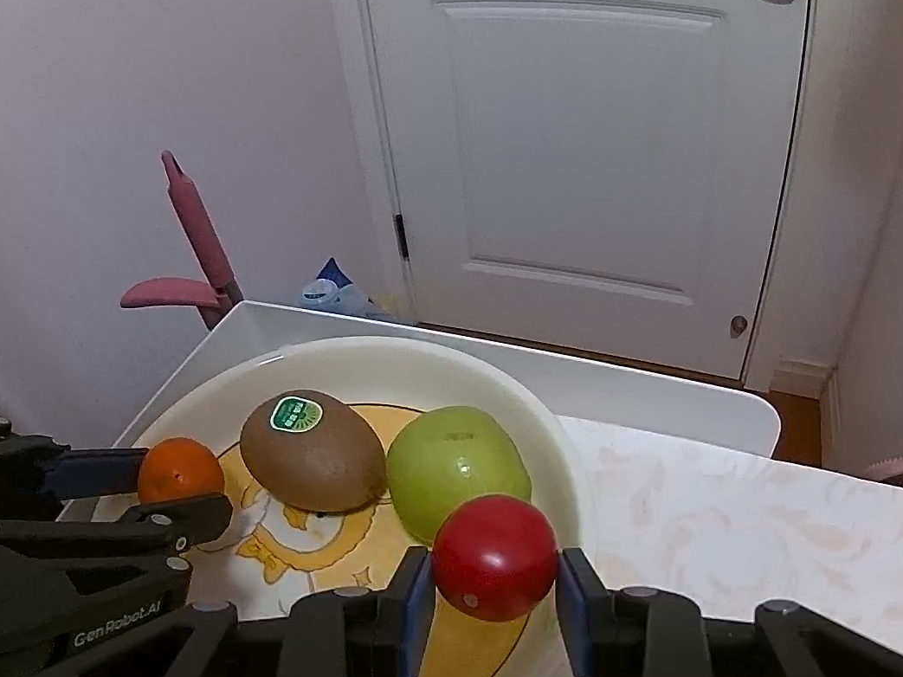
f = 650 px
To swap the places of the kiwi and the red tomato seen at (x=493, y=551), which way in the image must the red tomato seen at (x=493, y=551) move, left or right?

Left.

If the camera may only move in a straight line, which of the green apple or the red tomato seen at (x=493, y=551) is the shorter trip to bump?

The red tomato.

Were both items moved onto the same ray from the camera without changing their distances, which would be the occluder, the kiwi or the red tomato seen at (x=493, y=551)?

The red tomato.

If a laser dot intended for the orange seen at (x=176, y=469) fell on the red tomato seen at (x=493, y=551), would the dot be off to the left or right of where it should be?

Right.

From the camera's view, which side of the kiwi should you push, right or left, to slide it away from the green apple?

Right.

